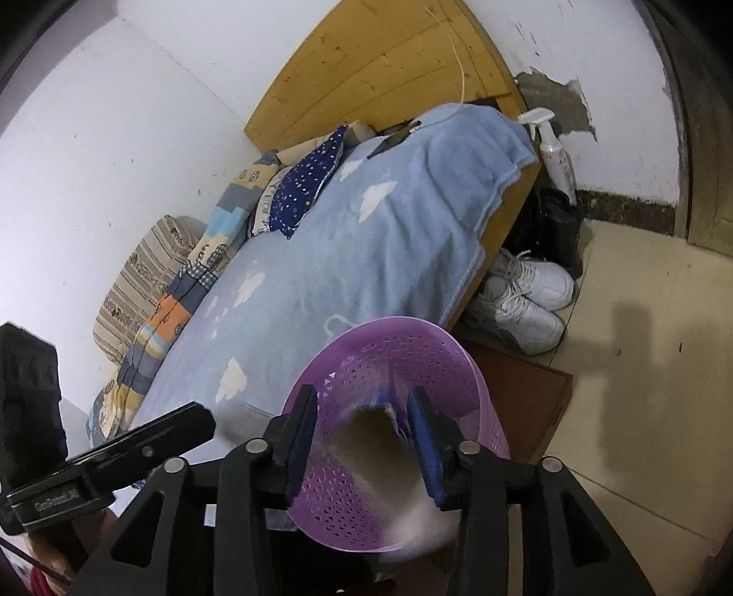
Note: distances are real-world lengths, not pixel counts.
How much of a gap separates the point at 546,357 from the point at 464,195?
33.9cm

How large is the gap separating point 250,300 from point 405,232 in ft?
1.228

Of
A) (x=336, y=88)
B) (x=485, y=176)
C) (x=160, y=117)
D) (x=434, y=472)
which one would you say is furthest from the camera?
(x=160, y=117)

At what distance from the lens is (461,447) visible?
76mm

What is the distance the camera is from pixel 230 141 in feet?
4.015

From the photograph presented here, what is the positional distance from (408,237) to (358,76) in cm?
55.5

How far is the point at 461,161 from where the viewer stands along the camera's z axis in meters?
0.381

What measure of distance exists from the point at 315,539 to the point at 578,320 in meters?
0.568

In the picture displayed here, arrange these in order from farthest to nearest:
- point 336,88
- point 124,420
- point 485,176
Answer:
1. point 124,420
2. point 336,88
3. point 485,176

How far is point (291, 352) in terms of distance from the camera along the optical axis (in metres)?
0.356

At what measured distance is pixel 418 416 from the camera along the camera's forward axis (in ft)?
0.326

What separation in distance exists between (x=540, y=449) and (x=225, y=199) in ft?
4.053

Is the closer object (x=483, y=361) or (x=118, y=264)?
(x=483, y=361)

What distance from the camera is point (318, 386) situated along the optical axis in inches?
11.53

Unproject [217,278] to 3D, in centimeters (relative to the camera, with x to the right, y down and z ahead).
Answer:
(-58.6, -8.5, 101.2)

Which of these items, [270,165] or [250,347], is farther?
[270,165]

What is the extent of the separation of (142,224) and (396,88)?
1.295 m

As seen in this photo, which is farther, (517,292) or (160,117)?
(160,117)

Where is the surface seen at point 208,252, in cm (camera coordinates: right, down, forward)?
(-60.0, -18.5, 95.9)

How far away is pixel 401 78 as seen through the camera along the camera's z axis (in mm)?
518

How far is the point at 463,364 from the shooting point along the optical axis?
206mm

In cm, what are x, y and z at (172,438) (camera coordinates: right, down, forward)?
(-8.7, 6.2, 9.4)

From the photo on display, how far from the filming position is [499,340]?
1.738 feet
